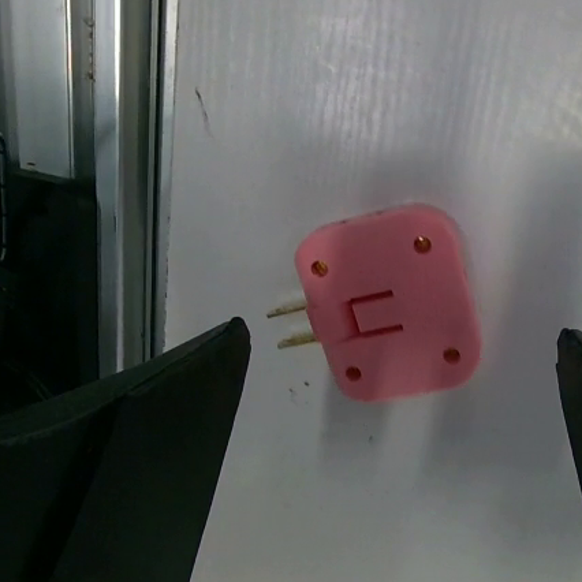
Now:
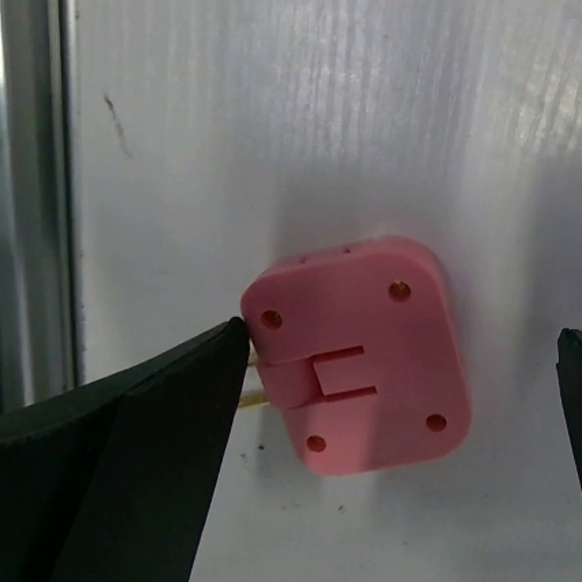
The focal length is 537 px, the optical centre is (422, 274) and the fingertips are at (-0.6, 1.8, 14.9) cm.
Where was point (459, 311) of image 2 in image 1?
[471, 262]
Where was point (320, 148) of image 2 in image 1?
[363, 131]
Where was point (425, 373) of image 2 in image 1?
[442, 314]
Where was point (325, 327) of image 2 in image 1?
[361, 275]
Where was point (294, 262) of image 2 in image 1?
[337, 222]
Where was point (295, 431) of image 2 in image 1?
[337, 362]
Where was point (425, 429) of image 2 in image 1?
[443, 362]
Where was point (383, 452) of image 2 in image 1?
[408, 381]
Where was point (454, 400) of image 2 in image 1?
[466, 337]
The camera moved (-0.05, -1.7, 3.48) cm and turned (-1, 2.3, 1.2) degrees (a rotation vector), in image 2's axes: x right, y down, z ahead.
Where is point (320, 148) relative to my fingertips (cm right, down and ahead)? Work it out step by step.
Match in image 1: (363, 131)
Lens distortion: small
Without the rotation = (363, 131) rotated by (1, -2.3, -1.2) degrees = (338, 122)
Parallax in y = 122 - 148 = -26 px
Pixels from centre = 122 - 274 = -152 px
Depth = (focal length × move down - pixels from centre × move ahead) / parallax = (537 × (-1.7) - (-152) × 3.48) / (-26) = (-912.9 - (-528.96)) / (-26) = -383.94 / (-26) = 14.8 cm
Right of the camera = (x - centre x) × depth / focal length = (320 - 422) × 14.8 / 537 = -2.8 cm
Down from the camera = (y - centre y) × depth / focal length = (148 - 274) × 14.8 / 537 = -3.5 cm
From the fingertips = (right, down, depth) - fingertips = (-2.8, -3.5, 14.8) - (-0.6, 1.8, 14.9) = (-2.2, -5.3, -0.1) cm
Between the fingers? no
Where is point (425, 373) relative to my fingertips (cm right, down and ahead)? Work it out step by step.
Match in image 1: (442, 314)
Lens distortion: small
Without the rotation = (442, 314) rotated by (1, -2.3, -1.2) degrees = (421, 304)
Parallax in y = 304 - 373 = -69 px
Pixels from centre = 304 - 274 = 30 px
Depth = (focal length × move down - pixels from centre × move ahead) / parallax = (537 × (-1.7) - 30 × 3.48) / (-69) = (-912.9 - 104.4) / (-69) = -1017.3 / (-69) = 14.7 cm
Right of the camera = (x - centre x) × depth / focal length = (425 - 422) × 14.7 / 537 = 0.1 cm
Down from the camera = (y - centre y) × depth / focal length = (373 - 274) × 14.7 / 537 = 2.7 cm
From the fingertips = (right, down, depth) - fingertips = (0.1, 2.7, 14.7) - (-0.6, 1.8, 14.9) = (0.7, 0.9, -0.2) cm
Between the fingers? yes
